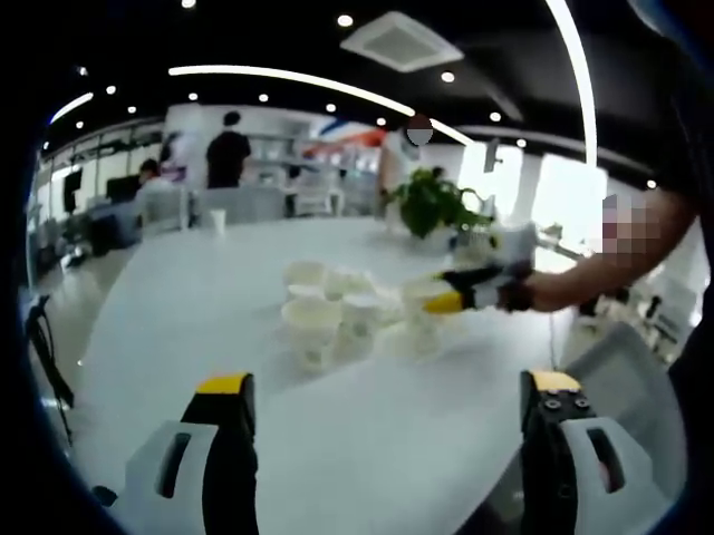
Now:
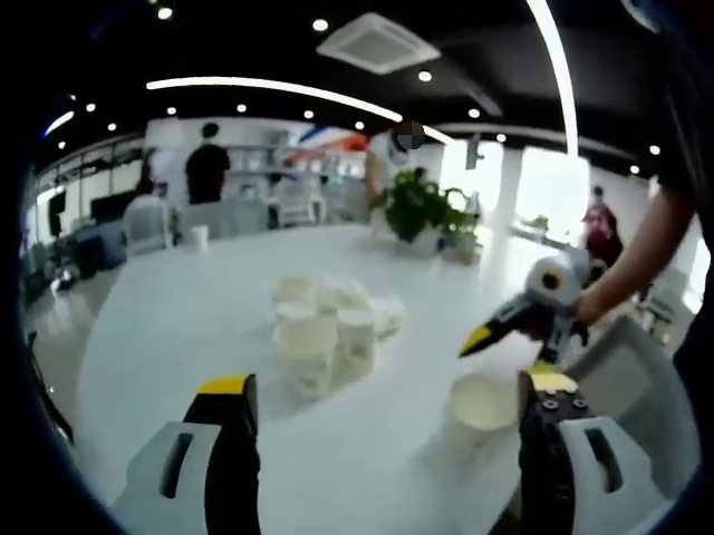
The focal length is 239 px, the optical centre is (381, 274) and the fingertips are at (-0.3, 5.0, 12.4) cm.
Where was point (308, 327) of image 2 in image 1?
[316, 304]
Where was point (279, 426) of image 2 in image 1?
[281, 396]
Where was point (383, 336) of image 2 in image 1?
[387, 322]
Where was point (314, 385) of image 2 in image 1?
[318, 359]
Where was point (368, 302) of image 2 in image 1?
[376, 290]
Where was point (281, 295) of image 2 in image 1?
[292, 276]
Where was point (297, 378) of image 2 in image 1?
[302, 351]
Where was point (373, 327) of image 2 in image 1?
[378, 310]
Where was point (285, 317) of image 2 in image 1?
[295, 294]
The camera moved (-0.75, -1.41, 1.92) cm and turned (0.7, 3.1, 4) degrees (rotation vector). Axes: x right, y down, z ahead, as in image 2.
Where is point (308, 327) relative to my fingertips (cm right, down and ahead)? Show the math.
In image 1: (316, 304)
Lens distortion: too large to triangulate
Depth by eye ≈ 27.1 cm
Right of the camera ≈ -8.8 cm
Down from the camera ≈ 6.4 cm
From the fingertips = (right, down, depth) - fingertips = (-8.8, 6.4, 27.1) - (-0.3, 5.0, 12.4) = (-8.5, 1.4, 14.7) cm
If I closed now, would that point be between the fingertips? no
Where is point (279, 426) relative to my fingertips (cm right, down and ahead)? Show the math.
In image 1: (281, 396)
Lens distortion: too large to triangulate
Depth by eye ≈ 20.6 cm
Right of the camera ≈ -11.3 cm
Down from the camera ≈ 16.9 cm
From the fingertips = (right, down, depth) - fingertips = (-11.3, 16.9, 20.6) - (-0.3, 5.0, 12.4) = (-11.0, 11.9, 8.2) cm
If I closed now, would that point be between the fingertips? no
